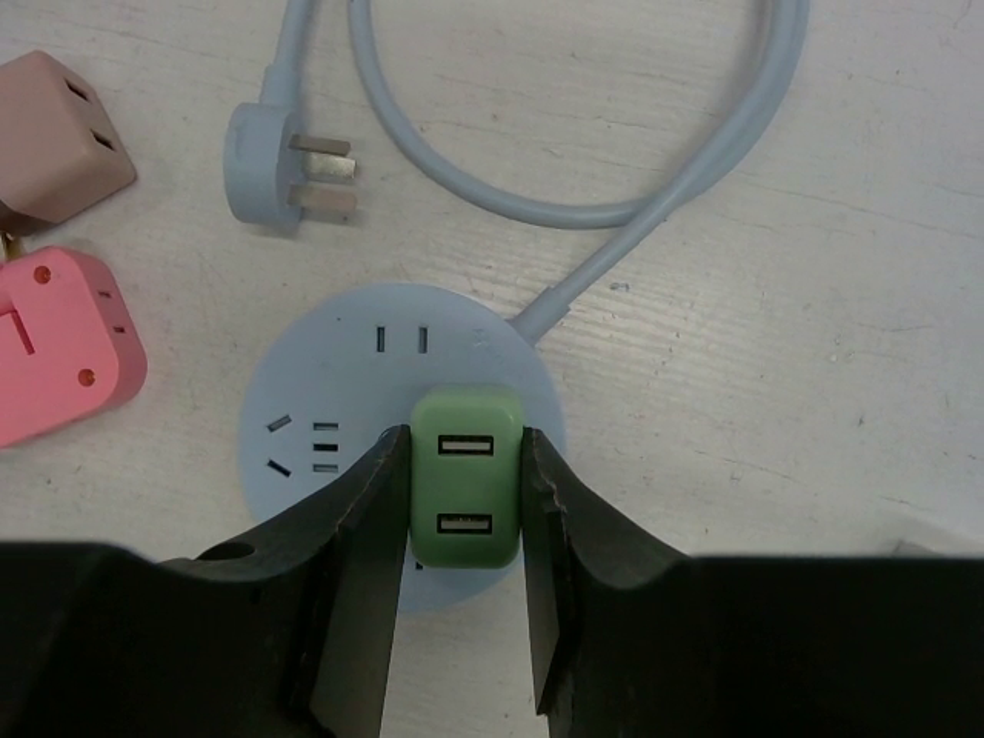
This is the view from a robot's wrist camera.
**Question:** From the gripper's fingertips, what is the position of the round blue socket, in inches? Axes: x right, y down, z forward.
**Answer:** (-1.7, -0.6, 1.2)

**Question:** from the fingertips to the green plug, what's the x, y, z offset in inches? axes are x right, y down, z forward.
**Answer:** (0.0, 0.4, -0.5)

